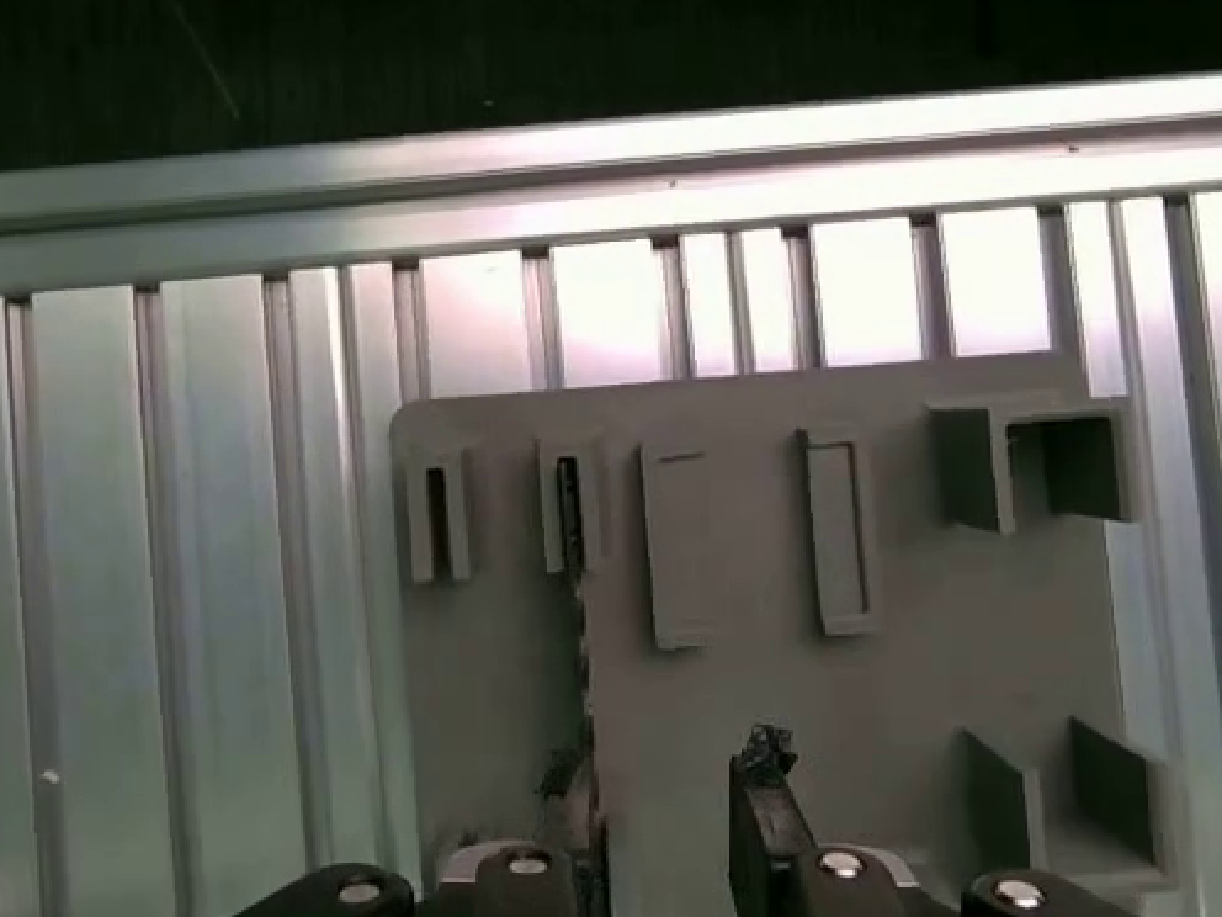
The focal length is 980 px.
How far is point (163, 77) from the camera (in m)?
1.11
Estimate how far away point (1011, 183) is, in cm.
30.0
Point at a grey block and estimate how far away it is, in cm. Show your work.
Position in the image: (769, 501)
Edge pixels: (411, 688), (1111, 633)
Size in pixels = √((1111 − 411)² + (688 − 633)²) = 702 px
Actual size ≈ 20.8 cm
Distance from the camera = focal length × actual size ÷ size in pixels = 980 × 20.8 ÷ 702 = 29.0 cm
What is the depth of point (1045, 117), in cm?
30.0
